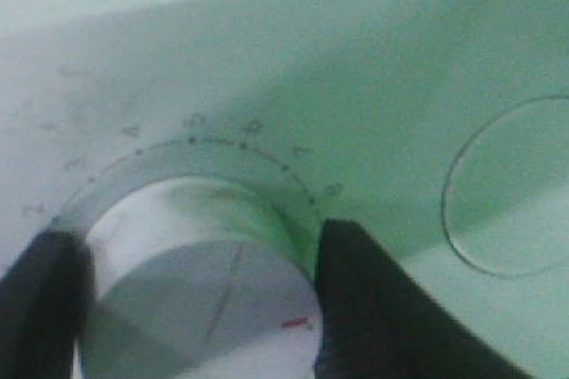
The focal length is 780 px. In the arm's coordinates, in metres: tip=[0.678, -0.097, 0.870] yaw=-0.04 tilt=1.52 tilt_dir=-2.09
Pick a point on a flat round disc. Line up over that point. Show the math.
Flat round disc: at (535, 184)
Spot straight below the gripper: (186, 289)
Gap right in the image ≈ -0.009 m, ignoring height (the point only appears right of the landing spot because of the viewpoint)
Gap up in the image ≈ -0.009 m, ignoring height (the point only appears above the landing spot because of the viewpoint)
Image right, in the arm's axes = (cos(yaw), sin(yaw)) = (cos(-0.04), sin(-0.04)) = (0.999, -0.040)
Image up, in the arm's axes = (-sin(yaw), cos(yaw)) = (0.040, 0.999)
Move = gap right × image right + gap up × image up = -0.009 × (0.999, -0.040) + (-0.009) × (0.040, 0.999) = (-0.009, -0.009) m
Goal = tip + move = (0.678, -0.097) + (-0.009, -0.009) = (0.669, -0.106) m
Distance to move = √((-0.009)² + (-0.009)²) = 0.013 m
Lined up before moving (within 0.02 m)? 0.013 < 0.02, so yes
